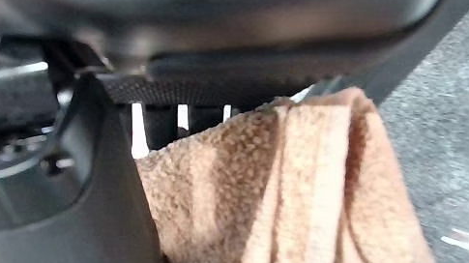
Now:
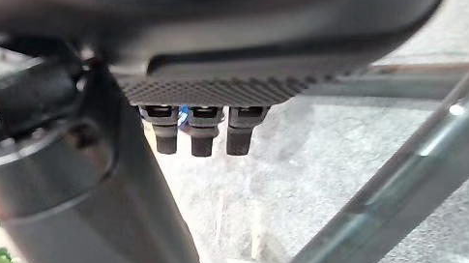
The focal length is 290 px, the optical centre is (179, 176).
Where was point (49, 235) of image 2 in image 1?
on the gripper
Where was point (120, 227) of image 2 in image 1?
on the gripper
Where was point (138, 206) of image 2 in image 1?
on the gripper
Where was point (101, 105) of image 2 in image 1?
on the gripper
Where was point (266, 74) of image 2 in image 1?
on the gripper
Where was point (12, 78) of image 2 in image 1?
moved
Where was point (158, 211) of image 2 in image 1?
on the gripper
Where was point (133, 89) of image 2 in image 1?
on the gripper
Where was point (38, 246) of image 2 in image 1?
on the gripper
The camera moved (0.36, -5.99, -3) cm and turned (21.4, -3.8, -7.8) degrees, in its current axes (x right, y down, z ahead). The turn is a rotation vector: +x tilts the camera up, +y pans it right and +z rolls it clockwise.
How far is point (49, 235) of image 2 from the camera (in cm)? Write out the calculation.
Match in image 1: it moves with the camera, so can't triangulate
Depth ≈ 6.5 cm
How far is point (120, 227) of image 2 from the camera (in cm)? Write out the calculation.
Match in image 1: it moves with the camera, so can't triangulate
Depth ≈ 7.0 cm
